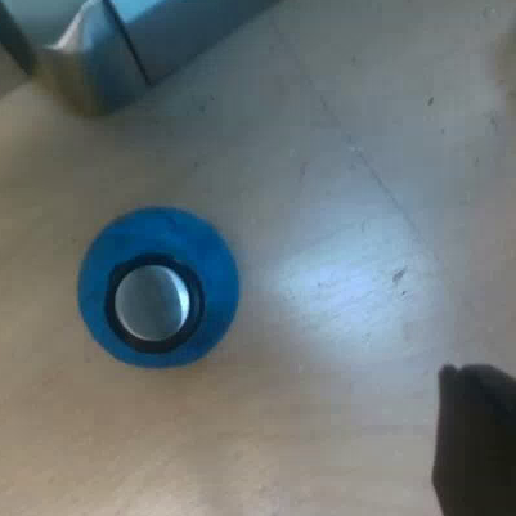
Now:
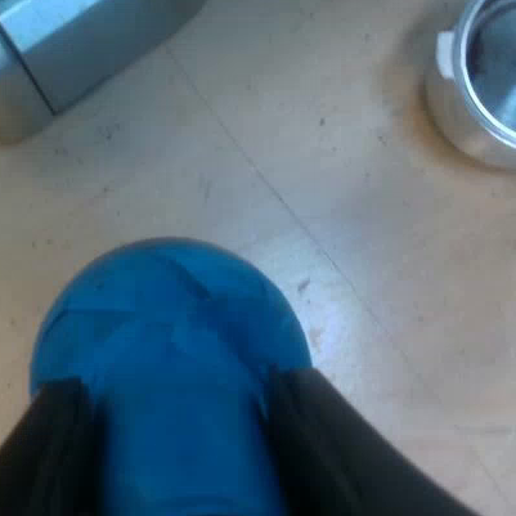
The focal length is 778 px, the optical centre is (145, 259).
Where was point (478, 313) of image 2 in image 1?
out of view
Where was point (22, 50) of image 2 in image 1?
[125, 20]
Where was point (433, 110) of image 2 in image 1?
out of view
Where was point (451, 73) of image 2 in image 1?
out of view
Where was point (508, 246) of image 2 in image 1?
out of view
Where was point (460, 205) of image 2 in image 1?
out of view
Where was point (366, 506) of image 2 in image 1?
on the gripper
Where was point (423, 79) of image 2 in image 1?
out of view
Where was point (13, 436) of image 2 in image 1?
on the gripper
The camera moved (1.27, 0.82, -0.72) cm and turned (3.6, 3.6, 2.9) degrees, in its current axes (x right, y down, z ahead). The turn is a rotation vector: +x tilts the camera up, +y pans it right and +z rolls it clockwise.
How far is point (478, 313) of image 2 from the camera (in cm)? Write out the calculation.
In image 1: out of view, so can't triangulate
Depth ~ 25.9 cm
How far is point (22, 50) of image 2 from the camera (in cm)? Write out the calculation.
In image 1: (125, 20)
Lens distortion: small
With the camera's turn undone = (125, 20) rotated by (-3.6, -3.6, -2.9) degrees = (66, 74)
Shift in x = 66 - 22 = 44 px
Pixels from centre = 66 - 145 = -79 px
Depth = (focal length * move right - pixels from centre * move ahead) / shift = (778 * 1.27 - (-79) * (-0.72)) / 44 = (988.06 - 56.88) / 44 = 931.18 / 44 = 21.2 cm
